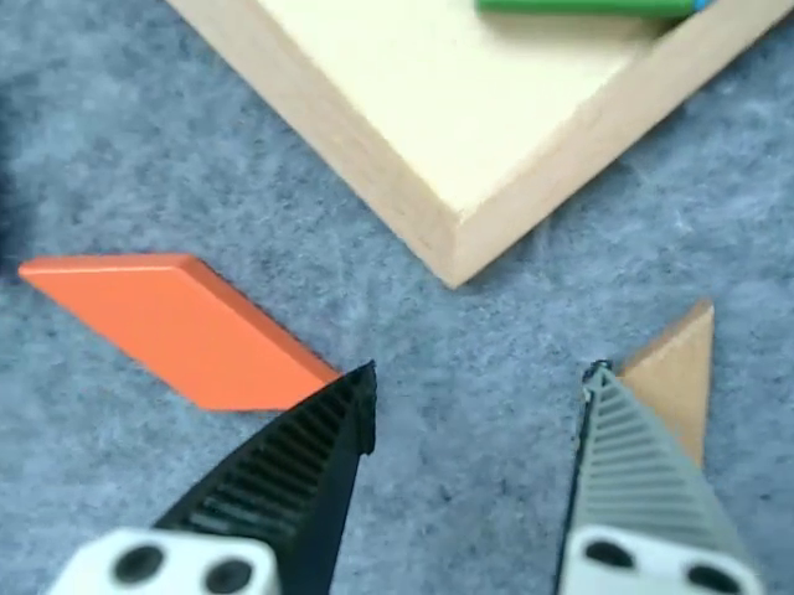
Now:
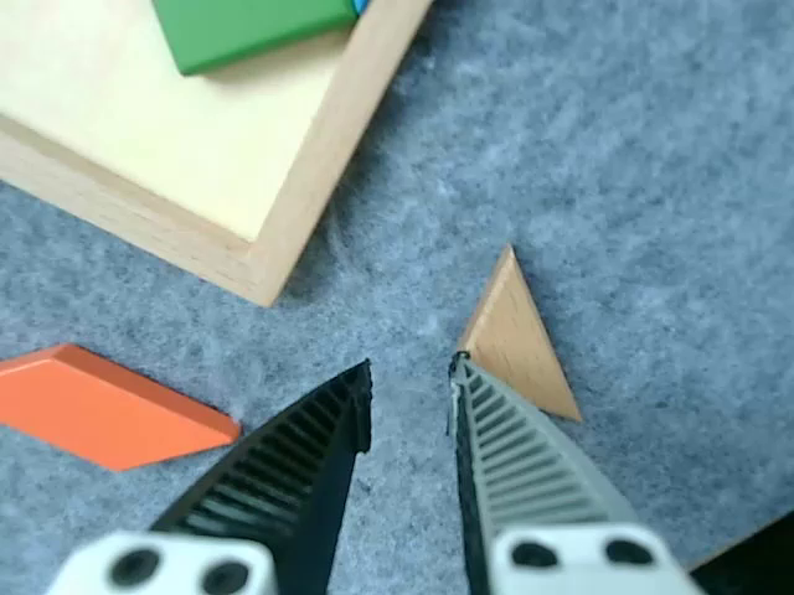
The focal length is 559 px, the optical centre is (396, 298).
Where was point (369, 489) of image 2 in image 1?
[449, 498]
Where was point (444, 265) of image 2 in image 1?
[633, 299]
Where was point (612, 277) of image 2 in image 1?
[786, 362]
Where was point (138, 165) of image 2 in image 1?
[367, 87]
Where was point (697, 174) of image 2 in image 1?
out of view
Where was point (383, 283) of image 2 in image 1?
[565, 297]
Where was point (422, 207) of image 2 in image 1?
[644, 234]
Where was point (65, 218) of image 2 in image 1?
[247, 115]
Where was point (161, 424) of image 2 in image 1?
[272, 374]
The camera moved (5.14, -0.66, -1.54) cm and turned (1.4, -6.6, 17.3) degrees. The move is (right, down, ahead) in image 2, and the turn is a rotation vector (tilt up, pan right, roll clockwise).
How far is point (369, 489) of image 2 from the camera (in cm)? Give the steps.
In image 1: (449, 498)
Lens distortion: small
Without the rotation = (449, 498) rotated by (-1.4, 6.6, -17.3) degrees = (576, 483)
Shift in x = 576 - 369 = 207 px
Pixels from centre = 576 - 396 = 180 px
Depth = (focal length * move right - pixels from centre * move ahead) / shift = (559 * 5.14 - 180 * (-1.54)) / 207 = (2873.26 - (-277.2)) / 207 = 3150.46 / 207 = 15.2 cm
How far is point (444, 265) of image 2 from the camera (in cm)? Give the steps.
In image 1: (633, 299)
Lens distortion: small
Without the rotation = (633, 299) rotated by (-1.4, 6.6, -17.3) degrees = (703, 228)
Shift in x = 703 - 444 = 259 px
Pixels from centre = 703 - 396 = 307 px
Depth = (focal length * move right - pixels from centre * move ahead) / shift = (559 * 5.14 - 307 * (-1.54)) / 259 = (2873.26 - (-472.78)) / 259 = 3346.04 / 259 = 12.9 cm
